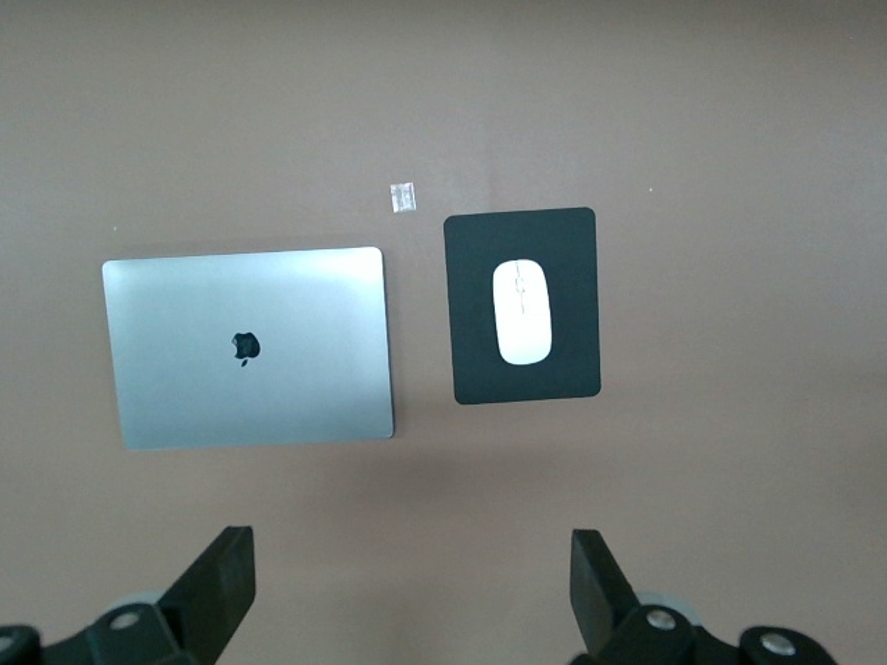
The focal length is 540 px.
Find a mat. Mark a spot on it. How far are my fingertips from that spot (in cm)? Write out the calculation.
Where the fingertips would meet: pixel (414, 541), depth ≈ 16.4 cm
Mat: pixel (477, 369), depth ≈ 59.6 cm
Forward = object depth − fingertip depth = 59.6 − 16.4 = 43.2 cm
Right of the fingertips ≈ 4.3 cm
Down from the fingertips ≈ -2.8 cm
Straight-line distance = √(forward² + right² + down²) = √(43.2² + 4.3² + (-2.8)²) = 43.5 cm
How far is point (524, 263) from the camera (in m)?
0.579
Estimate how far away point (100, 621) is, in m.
0.105
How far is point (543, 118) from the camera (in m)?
0.566
